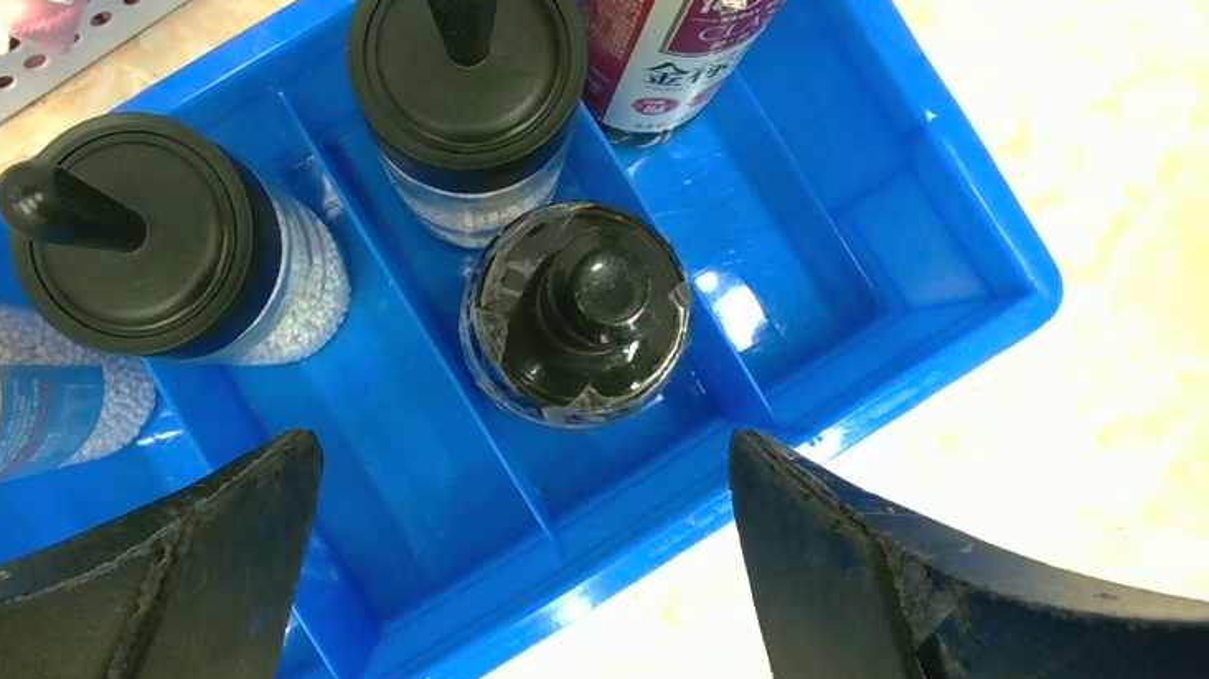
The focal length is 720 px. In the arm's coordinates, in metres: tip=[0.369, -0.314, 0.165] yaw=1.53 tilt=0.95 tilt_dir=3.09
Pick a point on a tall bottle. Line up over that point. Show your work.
Tall bottle: at (677, 14)
Where the gripper would land: (515, 433)
Offset right in the image ≈ 0.039 m
Offset up in the image ≈ 0.108 m
Image right, in the arm's axes = (cos(yaw), sin(yaw)) = (cos(1.53), sin(1.53)) = (0.041, 0.999)
Image up, in the arm's axes = (-sin(yaw), cos(yaw)) = (-0.999, 0.041)
Move = offset right × image right + offset up × image up = 0.039 × (0.041, 0.999) + 0.108 × (-0.999, 0.041) = (-0.106, 0.043) m
New position = tip + move = (0.369, -0.314) + (-0.106, 0.043) = (0.263, -0.271) m
Length of the move = √((-0.106)² + 0.043²) = 0.114 m
Lined up before the move (within 0.02 m)? 0.114 ≥ 0.02, so no
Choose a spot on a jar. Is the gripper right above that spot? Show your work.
Jar: at (177, 264)
Where the gripper would land: (515, 433)
Offset right in the image ≈ -0.086 m
Offset up in the image ≈ 0.044 m
Image right, in the arm's axes = (cos(yaw), sin(yaw)) = (cos(1.53), sin(1.53)) = (0.041, 0.999)
Image up, in the arm's axes = (-sin(yaw), cos(yaw)) = (-0.999, 0.041)
Move = offset right × image right + offset up × image up = -0.086 × (0.041, 0.999) + 0.044 × (-0.999, 0.041) = (-0.047, -0.084) m
New position = tip + move = (0.369, -0.314) + (-0.047, -0.084) = (0.322, -0.398) m
Length of the move = √((-0.047)² + (-0.084)²) = 0.096 m
Lined up (within 0.02 m)? 0.096 ≥ 0.02, so no
